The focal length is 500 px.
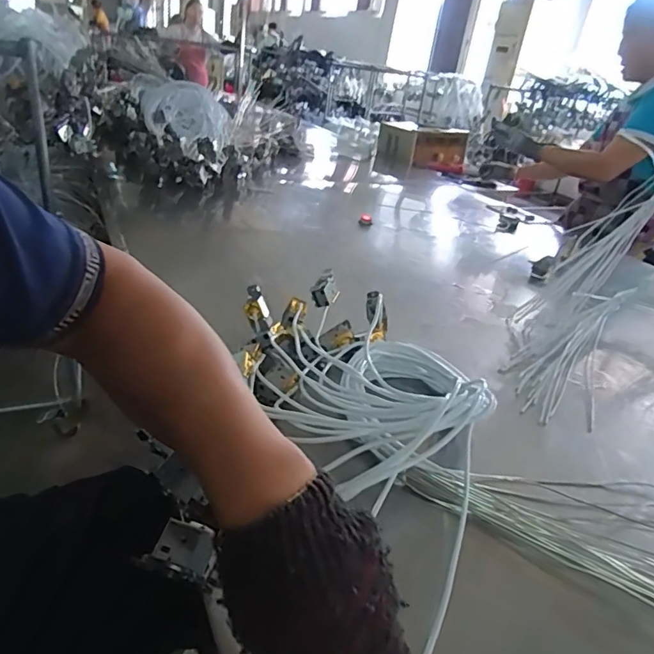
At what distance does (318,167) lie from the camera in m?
2.666

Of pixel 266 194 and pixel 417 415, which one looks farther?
pixel 266 194

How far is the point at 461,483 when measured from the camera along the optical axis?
47.6 cm

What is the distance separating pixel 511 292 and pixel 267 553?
84.9cm

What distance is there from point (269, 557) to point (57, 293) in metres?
0.212

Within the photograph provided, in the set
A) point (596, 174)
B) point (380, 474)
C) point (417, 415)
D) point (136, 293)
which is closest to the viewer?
point (136, 293)

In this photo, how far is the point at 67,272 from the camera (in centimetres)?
32.6

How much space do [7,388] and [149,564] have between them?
1.279m

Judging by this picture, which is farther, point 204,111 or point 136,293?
point 204,111

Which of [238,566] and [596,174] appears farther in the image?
[596,174]

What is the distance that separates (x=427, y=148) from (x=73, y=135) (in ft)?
4.957

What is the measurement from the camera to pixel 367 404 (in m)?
0.529

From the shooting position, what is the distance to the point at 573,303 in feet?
2.884

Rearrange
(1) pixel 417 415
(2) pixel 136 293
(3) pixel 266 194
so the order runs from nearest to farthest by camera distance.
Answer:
(2) pixel 136 293
(1) pixel 417 415
(3) pixel 266 194

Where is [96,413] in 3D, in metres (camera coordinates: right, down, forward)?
(-0.734, 0.273, 1.573)

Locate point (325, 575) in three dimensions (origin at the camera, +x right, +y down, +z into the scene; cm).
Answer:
(-0.1, 12.4, 25.4)

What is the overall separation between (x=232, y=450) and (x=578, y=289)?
0.799 metres

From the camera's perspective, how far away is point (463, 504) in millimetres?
470

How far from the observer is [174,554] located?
14.71 inches

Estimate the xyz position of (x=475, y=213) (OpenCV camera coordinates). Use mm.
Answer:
(477, -366, 1611)

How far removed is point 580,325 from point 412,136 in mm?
1607

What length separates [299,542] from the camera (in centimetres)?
25.5

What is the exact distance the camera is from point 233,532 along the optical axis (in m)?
0.258
